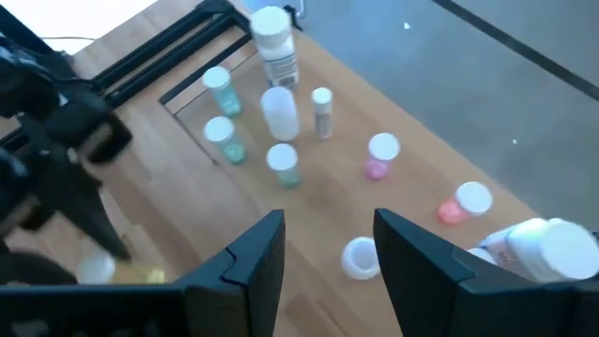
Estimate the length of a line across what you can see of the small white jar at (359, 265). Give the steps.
Physical span ~ 3.3 cm
Endpoints: (354, 238), (363, 280)
Apparent span = sqrt((363 - 354)**2 + (280 - 238)**2) = 43 px
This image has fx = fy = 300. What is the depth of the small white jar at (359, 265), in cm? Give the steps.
Distance = focal length * physical span / apparent span = 300 * 3.3 / 43 = 23.0 cm
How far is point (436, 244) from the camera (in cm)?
7.6
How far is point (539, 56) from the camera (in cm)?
151.9
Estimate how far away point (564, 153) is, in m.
1.315
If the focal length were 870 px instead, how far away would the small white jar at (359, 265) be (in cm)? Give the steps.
Distance = focal length * physical span / apparent span = 870 * 3.3 / 43 = 66.8 cm
